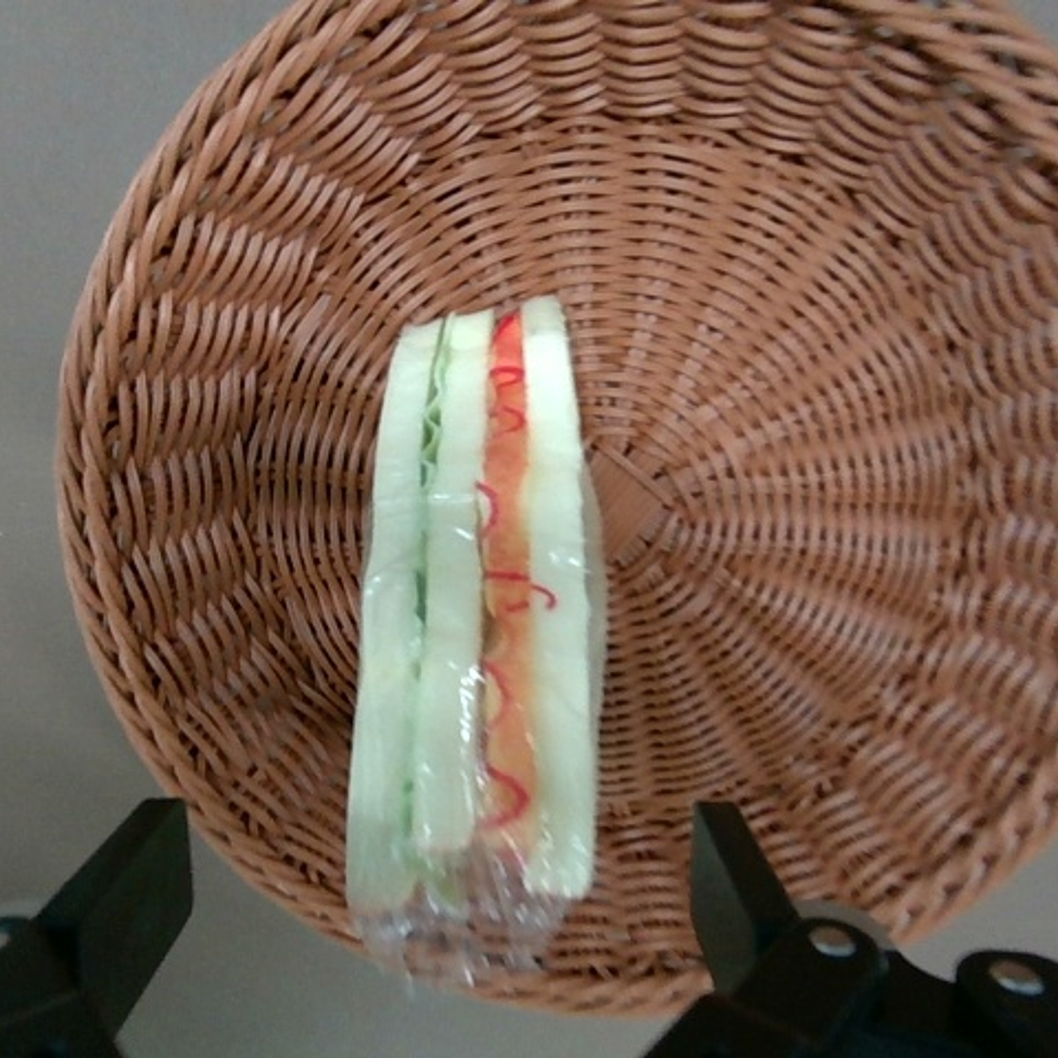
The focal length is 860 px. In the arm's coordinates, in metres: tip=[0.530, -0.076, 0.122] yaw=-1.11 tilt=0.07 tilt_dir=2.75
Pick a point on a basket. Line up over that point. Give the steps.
Basket: pixel (858, 331)
Spot straight below the gripper: (448, 808)
Gap right in the picture ≈ 0.108 m
Gap up in the picture ≈ 0.092 m
Picture right, in the arm's axes = (cos(yaw), sin(yaw)) = (cos(-1.11), sin(-1.11)) = (0.445, -0.896)
Picture up, in the arm's axes = (-sin(yaw), cos(yaw)) = (0.896, 0.445)
Move = gap right × picture right + gap up × picture up = 0.108 × (0.445, -0.896) + 0.092 × (0.896, 0.445) = (0.130, -0.056) m
Target = tip + move = (0.530, -0.076) + (0.130, -0.056) = (0.660, -0.132) m
Distance to move = √(0.130² + (-0.056)²) = 0.142 m
Lined up before the move (within 0.02 m)? 0.142 ≥ 0.02, so no
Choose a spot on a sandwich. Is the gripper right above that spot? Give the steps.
Sandwich: pixel (479, 640)
Spot straight below the gripper: (448, 808)
Gap right in the picture ≈ 0.005 m
Gap up in the picture ≈ 0.028 m
Picture right, in the arm's axes = (cos(yaw), sin(yaw)) = (cos(-1.11), sin(-1.11)) = (0.445, -0.896)
Picture up, in the arm's axes = (-sin(yaw), cos(yaw)) = (0.896, 0.445)
Move = gap right × picture right + gap up × picture up = 0.005 × (0.445, -0.896) + 0.028 × (0.896, 0.445) = (0.027, 0.008) m
Target = tip + move = (0.530, -0.076) + (0.027, 0.008) = (0.557, -0.068) m
Distance to move = √(0.027² + 0.008²) = 0.028 m
Lined up (within 0.02 m)? 0.028 ≥ 0.02, so no
